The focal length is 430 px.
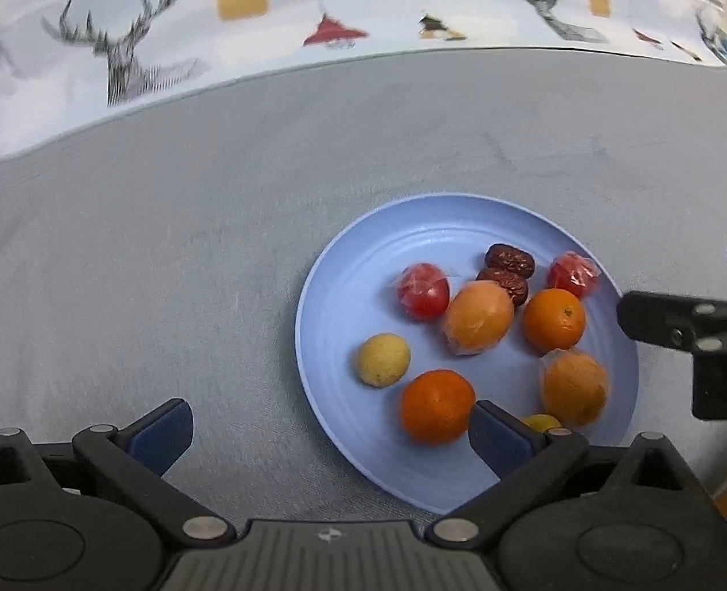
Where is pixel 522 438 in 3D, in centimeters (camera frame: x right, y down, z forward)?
(4.1, 3.6, 10.1)

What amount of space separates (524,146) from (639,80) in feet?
1.07

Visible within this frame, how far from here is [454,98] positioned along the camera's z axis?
37.9 centimetres

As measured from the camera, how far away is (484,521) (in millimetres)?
62

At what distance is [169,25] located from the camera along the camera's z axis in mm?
396

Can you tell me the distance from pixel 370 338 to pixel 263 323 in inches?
2.60

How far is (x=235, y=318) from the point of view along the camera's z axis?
0.801ft

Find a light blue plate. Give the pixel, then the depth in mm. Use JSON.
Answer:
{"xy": [323, 331], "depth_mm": 228}

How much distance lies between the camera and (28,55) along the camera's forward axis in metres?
0.35

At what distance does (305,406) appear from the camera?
0.21 meters

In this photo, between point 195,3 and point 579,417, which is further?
point 195,3

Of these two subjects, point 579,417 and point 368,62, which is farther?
point 368,62

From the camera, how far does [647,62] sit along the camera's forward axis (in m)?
0.50

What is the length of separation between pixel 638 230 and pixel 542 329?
165 mm

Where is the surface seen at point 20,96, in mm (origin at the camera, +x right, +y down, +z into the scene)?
(-421, -253, 360)

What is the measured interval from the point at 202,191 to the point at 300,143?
0.09 metres

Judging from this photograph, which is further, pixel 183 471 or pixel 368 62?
pixel 368 62

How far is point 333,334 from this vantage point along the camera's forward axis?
0.755ft
